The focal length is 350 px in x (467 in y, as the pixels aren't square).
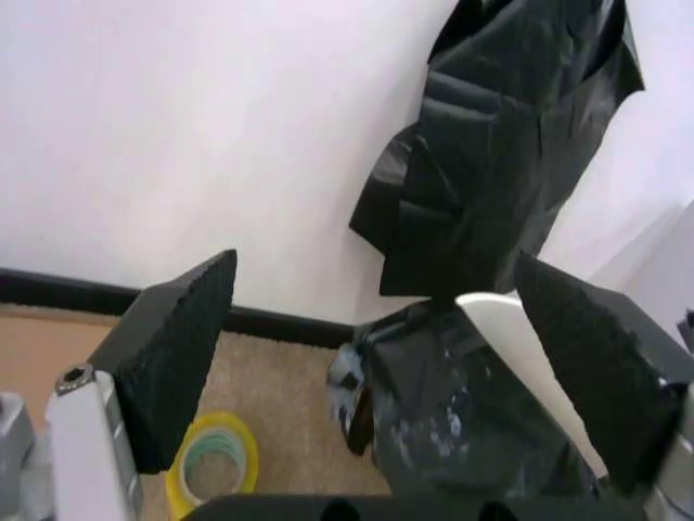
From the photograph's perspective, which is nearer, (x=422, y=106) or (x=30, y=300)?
(x=422, y=106)

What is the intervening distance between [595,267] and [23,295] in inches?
40.47

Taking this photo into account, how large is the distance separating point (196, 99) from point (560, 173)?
0.523 m

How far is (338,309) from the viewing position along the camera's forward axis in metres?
0.681

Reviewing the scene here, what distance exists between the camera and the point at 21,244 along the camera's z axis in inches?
21.35

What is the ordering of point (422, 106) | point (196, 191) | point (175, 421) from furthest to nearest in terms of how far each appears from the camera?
point (196, 191) → point (422, 106) → point (175, 421)

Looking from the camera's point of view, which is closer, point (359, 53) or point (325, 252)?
point (359, 53)

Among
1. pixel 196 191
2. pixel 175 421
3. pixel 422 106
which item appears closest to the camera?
pixel 175 421

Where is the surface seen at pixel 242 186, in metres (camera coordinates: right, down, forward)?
(-0.160, -0.089, 0.539)

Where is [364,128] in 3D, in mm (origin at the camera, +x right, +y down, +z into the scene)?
(28, -149, 517)

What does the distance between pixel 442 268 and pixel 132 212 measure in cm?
48.5

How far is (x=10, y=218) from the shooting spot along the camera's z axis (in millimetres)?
522

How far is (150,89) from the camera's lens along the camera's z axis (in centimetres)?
46.2

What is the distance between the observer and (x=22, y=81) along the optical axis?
44.2 centimetres

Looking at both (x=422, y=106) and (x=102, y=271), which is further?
(x=102, y=271)

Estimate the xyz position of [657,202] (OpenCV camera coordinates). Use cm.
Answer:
(55.8, -8.1, 62.2)

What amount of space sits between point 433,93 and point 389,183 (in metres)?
0.117

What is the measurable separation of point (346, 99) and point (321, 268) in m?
0.229

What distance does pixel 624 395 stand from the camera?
3.30 inches

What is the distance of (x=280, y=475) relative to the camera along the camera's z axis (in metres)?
0.554

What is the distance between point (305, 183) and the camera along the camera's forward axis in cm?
54.8

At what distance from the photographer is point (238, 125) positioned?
1.629 feet

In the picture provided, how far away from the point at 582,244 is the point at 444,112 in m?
0.403
